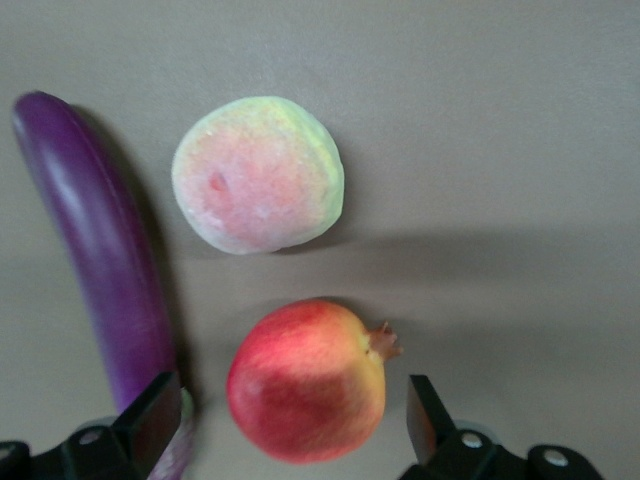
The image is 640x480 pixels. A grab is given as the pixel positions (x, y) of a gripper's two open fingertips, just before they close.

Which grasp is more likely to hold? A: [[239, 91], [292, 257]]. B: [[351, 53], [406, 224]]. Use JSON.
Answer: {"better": "A", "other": "misses"}

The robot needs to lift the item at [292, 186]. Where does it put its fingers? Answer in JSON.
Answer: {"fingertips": [[262, 81], [262, 269]]}

